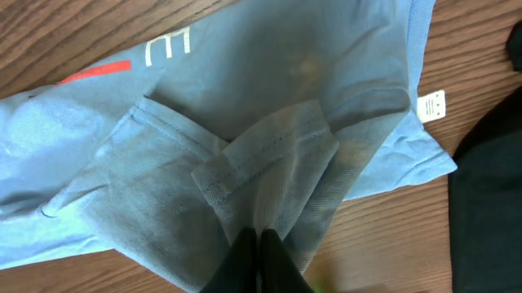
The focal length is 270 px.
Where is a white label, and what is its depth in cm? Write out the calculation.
Position in the image: (430, 102)
Edge pixels: (417, 112), (444, 102)
Size in pixels = sqrt((444 - 417)^2 + (112 - 102)^2) = 29 px
Actual size ≈ 2.3 cm
Distance from the camera = focal length * actual size / size in pixels = 270 * 2.3 / 29 = 21.4 cm
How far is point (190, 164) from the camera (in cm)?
22.6
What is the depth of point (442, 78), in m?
0.210
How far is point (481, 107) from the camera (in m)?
0.223
